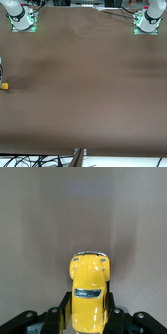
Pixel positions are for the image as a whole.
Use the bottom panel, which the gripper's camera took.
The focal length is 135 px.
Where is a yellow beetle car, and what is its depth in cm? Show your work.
Pixel: (88, 296)
Edges: (72, 292), (106, 292)
Size in the image = 106 − 72 = 34 px
True size ≈ 3.5 cm
Depth = focal length × true size ÷ size in the image = 135 × 3.5 ÷ 34 = 13.9 cm
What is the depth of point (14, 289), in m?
0.182
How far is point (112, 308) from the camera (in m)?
0.122
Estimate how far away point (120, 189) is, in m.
0.154
